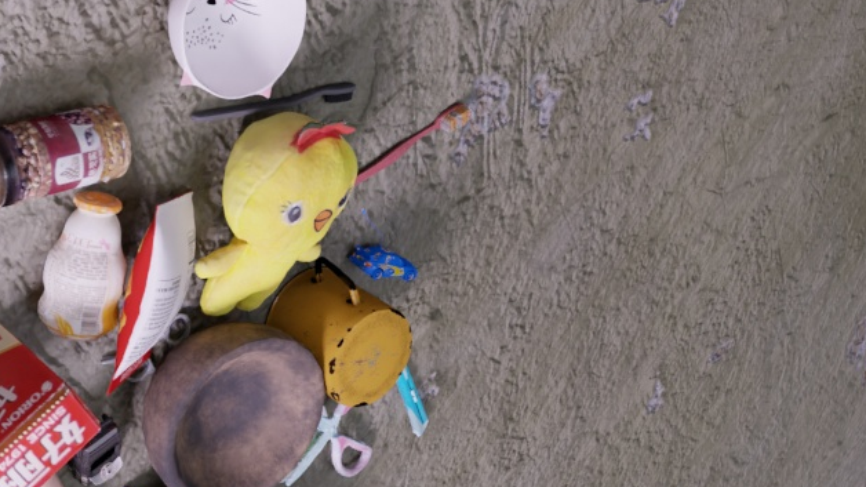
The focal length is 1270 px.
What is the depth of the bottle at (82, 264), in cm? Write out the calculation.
Opposite edges: (98, 190), (73, 339)
Actual span across the view ≈ 11.4 cm
Apparent span = sqrt((98 - 73)^2 + (339 - 190)^2) = 151 px
Depth = focal length * actual span / apparent span = 1270 * 11.4 / 151 = 95.9 cm
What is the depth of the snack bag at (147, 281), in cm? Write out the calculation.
Opposite edges: (177, 196), (111, 394)
Actual span across the view ≈ 16.0 cm
Apparent span = sqrt((177 - 111)^2 + (394 - 196)^2) = 209 px
Depth = focal length * actual span / apparent span = 1270 * 16.0 / 209 = 97.2 cm
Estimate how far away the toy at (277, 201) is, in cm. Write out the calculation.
Opposite edges: (308, 115), (248, 311)
Actual span across the view ≈ 16.8 cm
Apparent span = sqrt((308 - 248)^2 + (311 - 115)^2) = 205 px
Depth = focal length * actual span / apparent span = 1270 * 16.8 / 205 = 104.1 cm
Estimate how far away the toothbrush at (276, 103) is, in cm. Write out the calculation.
Opposite edges: (191, 114), (354, 89)
Actual span across the view ≈ 13.6 cm
Apparent span = sqrt((354 - 191)^2 + (114 - 89)^2) = 165 px
Depth = focal length * actual span / apparent span = 1270 * 13.6 / 165 = 104.7 cm
